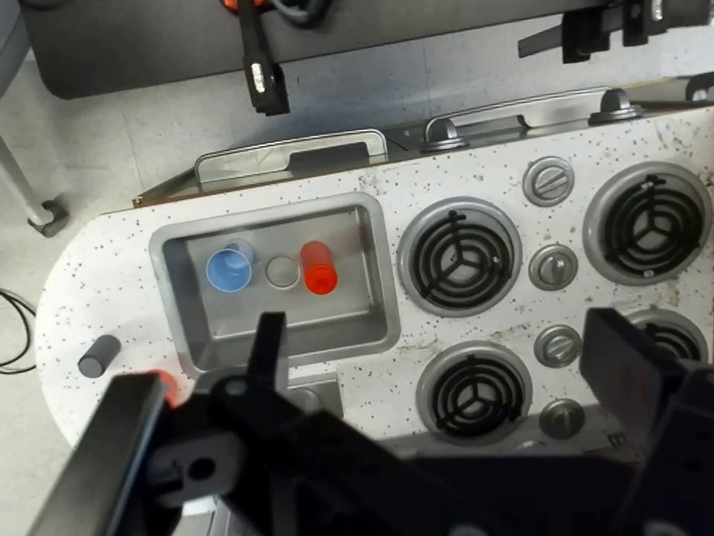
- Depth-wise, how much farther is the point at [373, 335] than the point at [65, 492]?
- Approximately 54.0 cm
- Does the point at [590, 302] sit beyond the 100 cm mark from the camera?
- Nope
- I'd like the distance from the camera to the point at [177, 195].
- Approximately 60.3 cm
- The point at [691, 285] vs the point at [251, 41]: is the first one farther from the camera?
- Yep
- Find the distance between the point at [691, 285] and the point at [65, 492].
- Approximately 66.8 cm
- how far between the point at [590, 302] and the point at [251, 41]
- Approximately 45.4 cm
